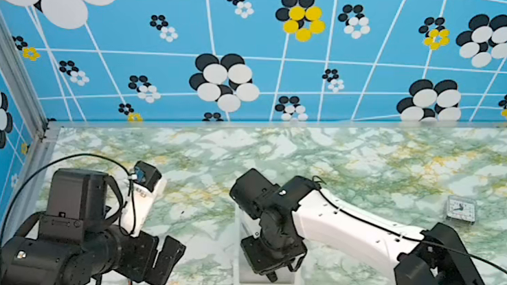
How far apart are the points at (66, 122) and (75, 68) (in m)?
0.18
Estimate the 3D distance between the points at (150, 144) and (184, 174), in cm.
12.5
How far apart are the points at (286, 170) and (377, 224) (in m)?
0.52
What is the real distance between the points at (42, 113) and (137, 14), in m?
0.39
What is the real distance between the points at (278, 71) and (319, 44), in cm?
11.4
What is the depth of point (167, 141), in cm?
119.6
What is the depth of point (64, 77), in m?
1.17
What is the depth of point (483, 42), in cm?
109.4
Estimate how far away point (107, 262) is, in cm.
60.8
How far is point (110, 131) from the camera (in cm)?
121.7
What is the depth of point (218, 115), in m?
1.25
